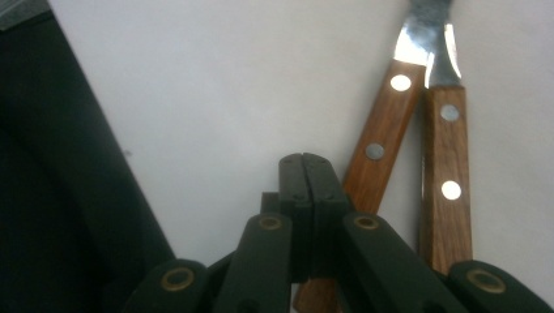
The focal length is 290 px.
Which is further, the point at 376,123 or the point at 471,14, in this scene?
the point at 471,14

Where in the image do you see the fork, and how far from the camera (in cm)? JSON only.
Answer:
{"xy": [447, 176], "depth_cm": 9.8}

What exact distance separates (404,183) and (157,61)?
0.120m

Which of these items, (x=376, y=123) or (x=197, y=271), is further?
(x=376, y=123)

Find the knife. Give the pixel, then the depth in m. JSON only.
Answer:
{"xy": [382, 140], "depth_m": 0.088}

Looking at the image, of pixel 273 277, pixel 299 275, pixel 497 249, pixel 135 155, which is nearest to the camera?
pixel 273 277

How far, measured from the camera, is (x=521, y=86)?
11.1 cm

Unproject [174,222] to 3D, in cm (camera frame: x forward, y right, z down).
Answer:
(11.8, -4.2, 2.7)

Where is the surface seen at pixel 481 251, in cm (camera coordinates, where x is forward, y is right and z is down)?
(10.3, 7.5, 3.5)

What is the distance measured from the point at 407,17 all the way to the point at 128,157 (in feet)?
0.435

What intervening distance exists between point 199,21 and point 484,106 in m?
0.127

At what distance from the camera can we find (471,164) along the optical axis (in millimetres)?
108

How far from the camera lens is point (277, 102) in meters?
0.121

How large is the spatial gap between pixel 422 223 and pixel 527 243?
37mm

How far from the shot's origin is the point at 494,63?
113 millimetres

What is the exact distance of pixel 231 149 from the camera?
0.393 ft

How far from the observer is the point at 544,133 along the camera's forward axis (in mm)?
107

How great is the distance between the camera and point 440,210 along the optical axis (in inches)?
3.75

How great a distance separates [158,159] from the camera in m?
0.123
